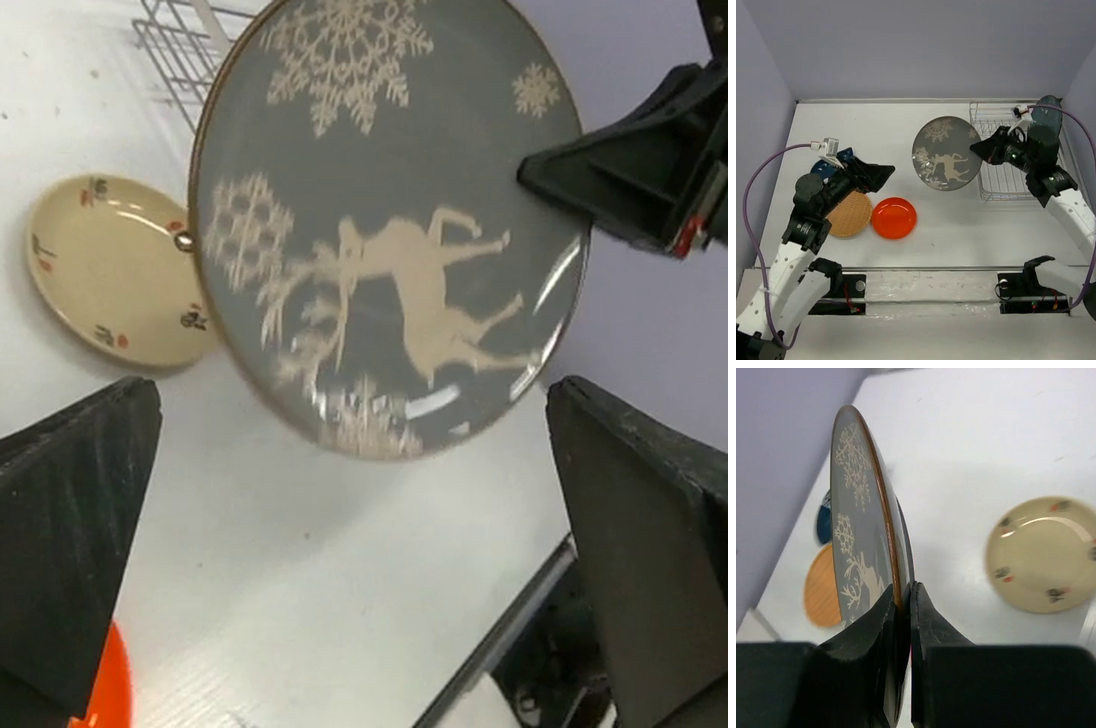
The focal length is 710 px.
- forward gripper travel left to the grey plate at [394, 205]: 14.3 cm.
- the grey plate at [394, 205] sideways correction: Right by 1.2 cm.
